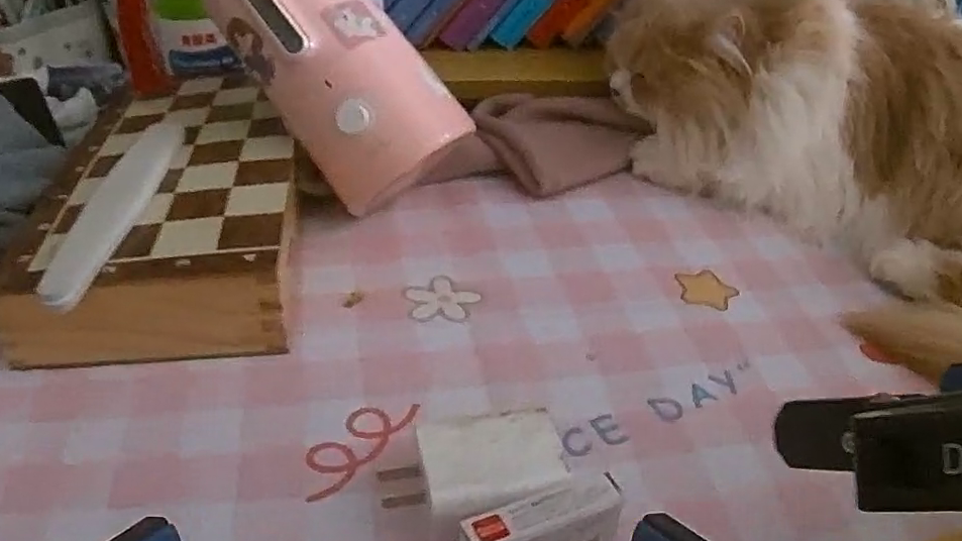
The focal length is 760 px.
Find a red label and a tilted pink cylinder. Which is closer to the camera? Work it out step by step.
Red label: at (491, 528), depth ≈ 23.2 cm
Tilted pink cylinder: at (335, 81), depth ≈ 37.6 cm
Comparison: 23.2 < 37.6
Answer: red label
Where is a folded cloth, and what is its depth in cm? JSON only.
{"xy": [557, 139], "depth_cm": 47.2}
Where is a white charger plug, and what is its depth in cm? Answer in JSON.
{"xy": [487, 457], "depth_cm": 25.9}
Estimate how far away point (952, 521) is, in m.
0.25
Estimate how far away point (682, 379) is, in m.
0.33
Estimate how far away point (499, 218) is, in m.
0.44
